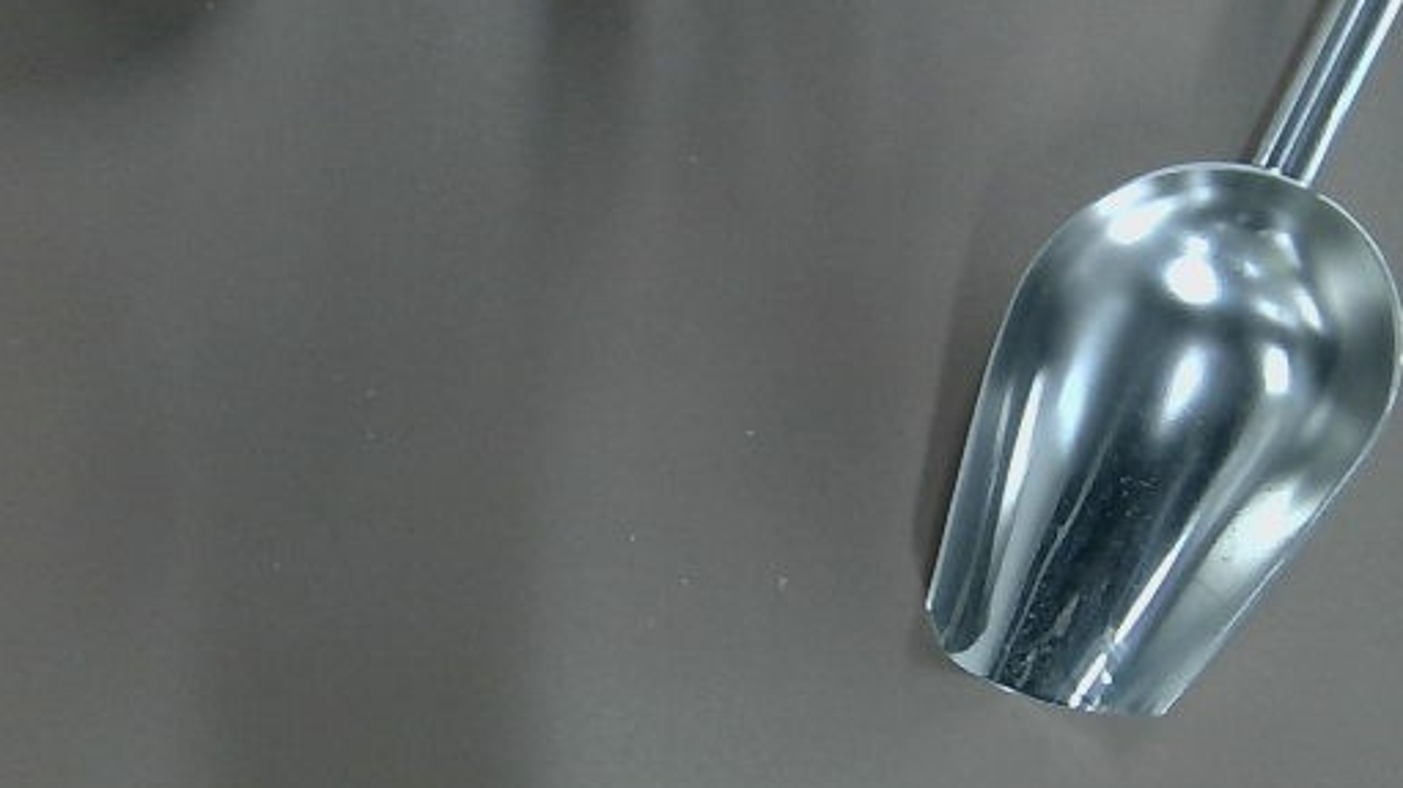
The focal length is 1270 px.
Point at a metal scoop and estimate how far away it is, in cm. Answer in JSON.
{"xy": [1165, 457], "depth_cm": 32.8}
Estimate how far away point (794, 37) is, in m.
0.349
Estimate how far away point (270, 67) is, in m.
0.348
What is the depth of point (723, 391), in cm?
34.9
